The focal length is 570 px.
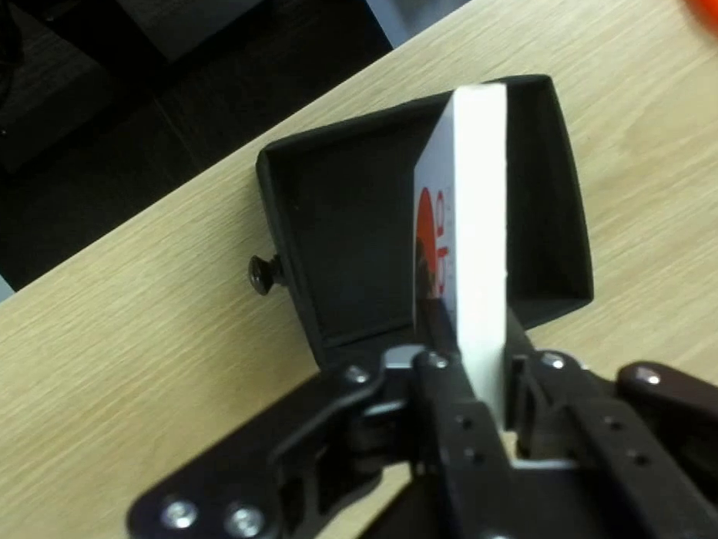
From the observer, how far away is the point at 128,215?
111.9cm

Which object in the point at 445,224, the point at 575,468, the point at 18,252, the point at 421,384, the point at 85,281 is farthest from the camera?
the point at 18,252

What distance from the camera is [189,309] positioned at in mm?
364

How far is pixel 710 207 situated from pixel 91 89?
1.031 metres

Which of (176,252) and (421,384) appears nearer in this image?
(421,384)

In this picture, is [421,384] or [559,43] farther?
[559,43]

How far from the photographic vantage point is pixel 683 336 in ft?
1.351

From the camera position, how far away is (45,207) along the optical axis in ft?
3.599

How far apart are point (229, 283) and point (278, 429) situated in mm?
272

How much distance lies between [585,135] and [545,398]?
1.019ft

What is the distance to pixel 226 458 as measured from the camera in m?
0.095

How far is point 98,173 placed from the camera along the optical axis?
3.609 feet

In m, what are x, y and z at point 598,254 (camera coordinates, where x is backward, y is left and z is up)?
(-0.393, -0.167, 0.011)

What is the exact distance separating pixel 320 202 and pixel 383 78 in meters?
0.088

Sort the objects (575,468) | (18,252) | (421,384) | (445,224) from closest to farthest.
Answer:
(575,468)
(421,384)
(445,224)
(18,252)

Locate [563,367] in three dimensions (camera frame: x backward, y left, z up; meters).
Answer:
(-0.126, -0.046, -0.022)

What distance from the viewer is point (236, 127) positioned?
1116mm

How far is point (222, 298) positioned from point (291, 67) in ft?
2.802

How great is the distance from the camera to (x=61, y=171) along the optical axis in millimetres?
1091

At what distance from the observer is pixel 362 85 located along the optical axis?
35.8 centimetres

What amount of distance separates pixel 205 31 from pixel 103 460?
2.914 ft

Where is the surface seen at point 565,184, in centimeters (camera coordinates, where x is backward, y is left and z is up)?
(-32.5, -11.9, 4.9)

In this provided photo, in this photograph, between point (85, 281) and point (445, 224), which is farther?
point (85, 281)
